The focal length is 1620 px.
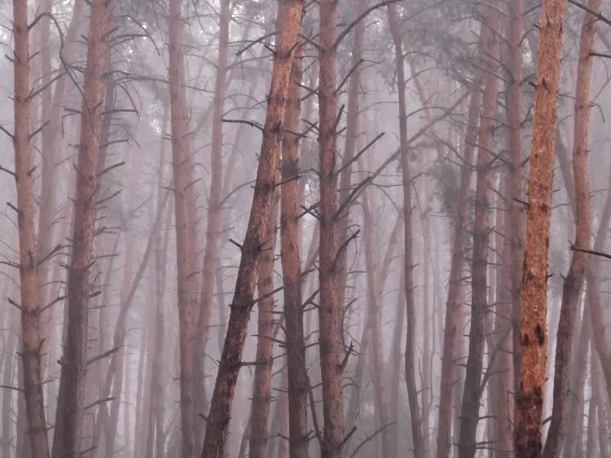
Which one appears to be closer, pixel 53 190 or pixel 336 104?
pixel 336 104

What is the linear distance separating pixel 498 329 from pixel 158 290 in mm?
13028

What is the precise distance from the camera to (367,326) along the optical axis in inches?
1341

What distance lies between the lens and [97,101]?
58.7 feet

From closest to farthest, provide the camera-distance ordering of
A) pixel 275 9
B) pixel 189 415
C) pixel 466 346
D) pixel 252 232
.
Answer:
1. pixel 252 232
2. pixel 189 415
3. pixel 275 9
4. pixel 466 346

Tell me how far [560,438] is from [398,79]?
8165 mm

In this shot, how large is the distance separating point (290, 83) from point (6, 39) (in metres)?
40.1

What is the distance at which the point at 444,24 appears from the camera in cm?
2871

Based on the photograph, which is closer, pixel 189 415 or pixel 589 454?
pixel 189 415

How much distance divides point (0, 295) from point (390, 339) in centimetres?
2631

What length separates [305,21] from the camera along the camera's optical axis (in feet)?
87.2

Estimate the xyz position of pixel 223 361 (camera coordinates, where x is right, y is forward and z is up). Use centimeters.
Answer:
(-70, 1361, -112)

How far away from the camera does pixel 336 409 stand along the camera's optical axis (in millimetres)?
15469

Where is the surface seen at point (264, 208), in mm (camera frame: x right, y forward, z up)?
(-349, 13605, 173)

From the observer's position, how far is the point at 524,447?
1235 centimetres

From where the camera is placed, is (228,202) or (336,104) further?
(228,202)

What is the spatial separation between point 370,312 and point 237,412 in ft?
64.1

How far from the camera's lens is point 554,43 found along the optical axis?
12.7 metres

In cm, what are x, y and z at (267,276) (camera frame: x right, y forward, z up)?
(-41, 1762, -51)

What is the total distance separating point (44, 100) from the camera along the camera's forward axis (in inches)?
1274

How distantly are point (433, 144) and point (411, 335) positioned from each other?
7.14 m

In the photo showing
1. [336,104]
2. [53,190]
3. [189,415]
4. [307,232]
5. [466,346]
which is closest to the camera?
[336,104]

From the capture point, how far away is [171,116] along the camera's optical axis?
23856 millimetres
